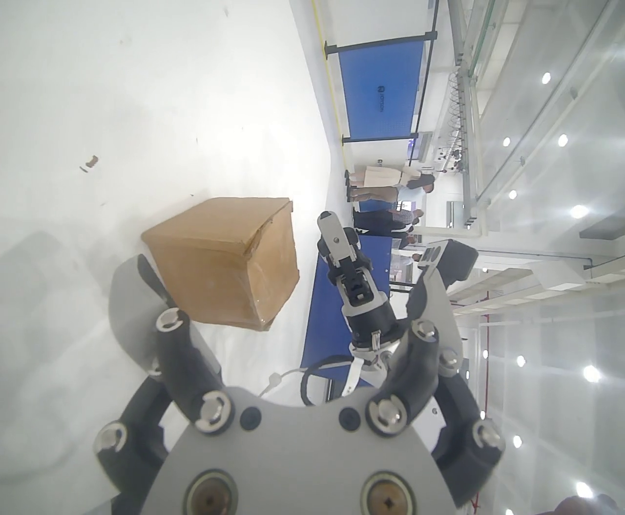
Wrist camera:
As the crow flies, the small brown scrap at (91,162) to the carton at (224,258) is 9.1cm.
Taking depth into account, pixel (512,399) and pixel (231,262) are 760.6cm apart.
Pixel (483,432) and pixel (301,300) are 46.1cm apart.
